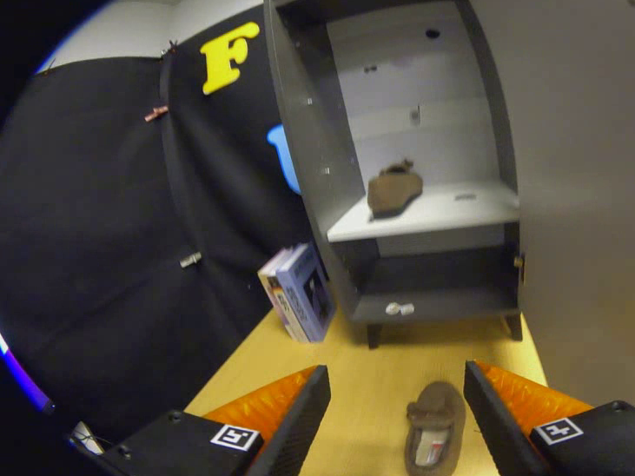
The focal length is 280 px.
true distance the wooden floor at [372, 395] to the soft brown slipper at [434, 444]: 18.9 centimeters
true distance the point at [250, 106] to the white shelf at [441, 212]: 85.0 centimeters
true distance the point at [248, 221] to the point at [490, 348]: 92.4 centimeters
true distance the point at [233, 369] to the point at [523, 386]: 81.3 centimeters
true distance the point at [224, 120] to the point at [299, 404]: 114.2 centimeters
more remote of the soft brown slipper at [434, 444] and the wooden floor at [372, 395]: The wooden floor
